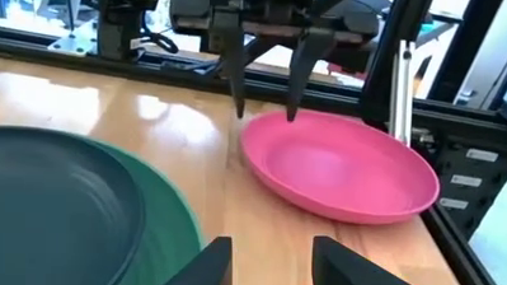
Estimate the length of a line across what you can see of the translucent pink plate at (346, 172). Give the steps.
Real size ≈ 19.2 cm
Edge pixels: (241, 144), (437, 193)
Size in the image = √((437 - 241)² + (193 - 144)²) = 202 px
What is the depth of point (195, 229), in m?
0.23
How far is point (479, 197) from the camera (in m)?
0.63
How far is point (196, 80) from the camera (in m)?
0.56
